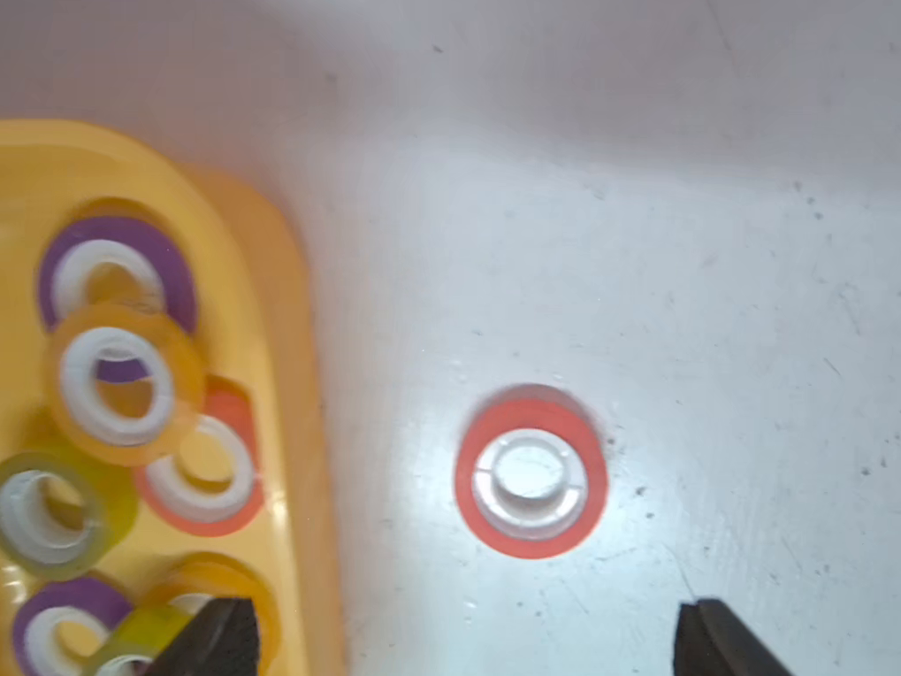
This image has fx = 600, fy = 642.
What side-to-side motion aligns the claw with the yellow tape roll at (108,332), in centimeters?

left: 13.0

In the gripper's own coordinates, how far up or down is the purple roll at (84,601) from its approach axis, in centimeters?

down: 12.1

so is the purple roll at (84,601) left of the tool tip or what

yep

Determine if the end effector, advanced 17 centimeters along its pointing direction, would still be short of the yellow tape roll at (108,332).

nope

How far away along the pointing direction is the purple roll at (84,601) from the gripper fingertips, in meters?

0.099

